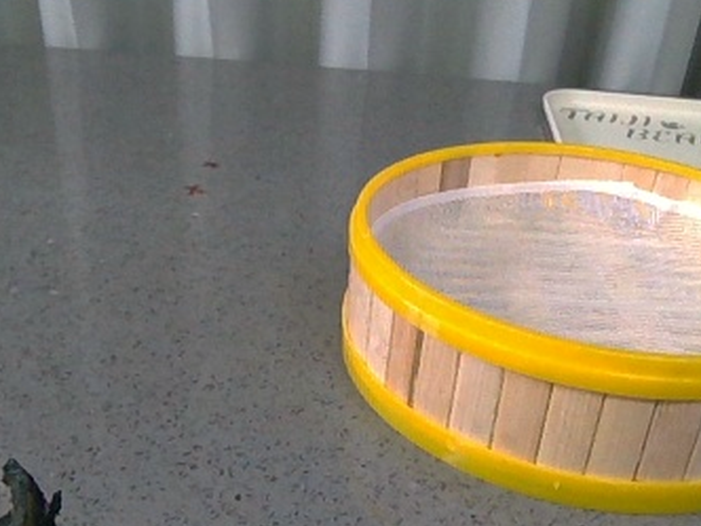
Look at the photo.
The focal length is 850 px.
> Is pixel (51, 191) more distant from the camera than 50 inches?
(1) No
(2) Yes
1
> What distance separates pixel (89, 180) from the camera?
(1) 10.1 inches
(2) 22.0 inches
2
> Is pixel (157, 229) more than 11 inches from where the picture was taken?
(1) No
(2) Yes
2
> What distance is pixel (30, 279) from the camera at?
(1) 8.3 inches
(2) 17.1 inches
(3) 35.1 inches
2
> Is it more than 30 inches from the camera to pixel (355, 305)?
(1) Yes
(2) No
2
